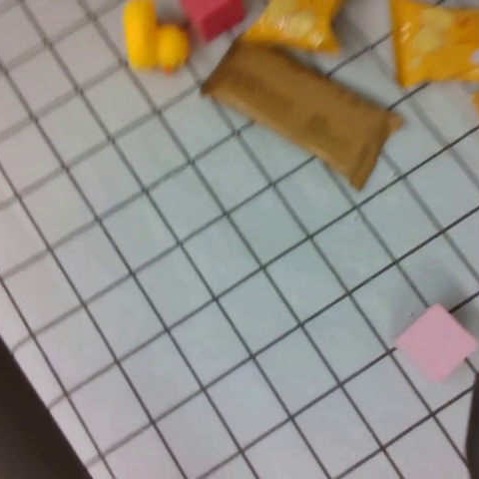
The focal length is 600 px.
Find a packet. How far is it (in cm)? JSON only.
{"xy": [258, 80], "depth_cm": 44.3}
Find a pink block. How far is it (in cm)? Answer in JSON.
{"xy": [436, 343], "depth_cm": 38.4}
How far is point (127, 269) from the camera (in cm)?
43.5
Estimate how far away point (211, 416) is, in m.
0.42
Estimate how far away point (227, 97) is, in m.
0.44
